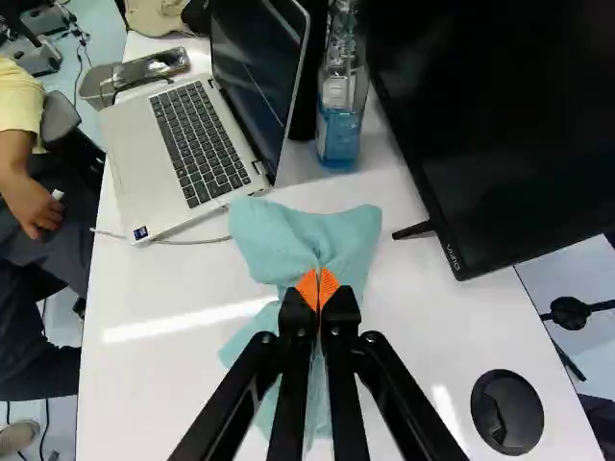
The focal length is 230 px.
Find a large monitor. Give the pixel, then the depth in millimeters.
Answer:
(490,126), 195 millimeters

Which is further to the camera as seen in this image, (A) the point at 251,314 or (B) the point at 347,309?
(A) the point at 251,314

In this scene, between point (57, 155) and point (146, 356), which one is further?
point (57, 155)

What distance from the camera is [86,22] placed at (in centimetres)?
197.4

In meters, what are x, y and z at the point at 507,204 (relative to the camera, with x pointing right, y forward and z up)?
(0.164, 0.194, 0.030)

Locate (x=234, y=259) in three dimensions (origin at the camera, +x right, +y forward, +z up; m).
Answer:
(-0.118, 0.331, -0.029)

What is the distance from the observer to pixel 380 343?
11.8cm

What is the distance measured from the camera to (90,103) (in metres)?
1.075

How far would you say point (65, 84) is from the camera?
64.89 inches

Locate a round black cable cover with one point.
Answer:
[507, 412]

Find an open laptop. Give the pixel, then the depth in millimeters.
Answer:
(197, 144), 397 millimeters

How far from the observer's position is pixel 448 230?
280 mm

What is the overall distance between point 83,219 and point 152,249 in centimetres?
40.9

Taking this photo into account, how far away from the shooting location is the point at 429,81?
263mm

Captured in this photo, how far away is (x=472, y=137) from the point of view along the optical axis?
218mm

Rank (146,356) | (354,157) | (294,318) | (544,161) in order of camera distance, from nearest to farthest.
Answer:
(294,318) < (544,161) < (146,356) < (354,157)

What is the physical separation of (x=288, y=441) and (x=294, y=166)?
37.2 cm

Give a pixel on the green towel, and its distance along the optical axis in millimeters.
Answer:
(288, 235), 199 millimeters

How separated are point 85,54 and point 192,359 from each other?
2853 mm

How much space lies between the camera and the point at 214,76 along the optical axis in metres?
0.462

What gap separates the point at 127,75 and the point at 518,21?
65.4 cm
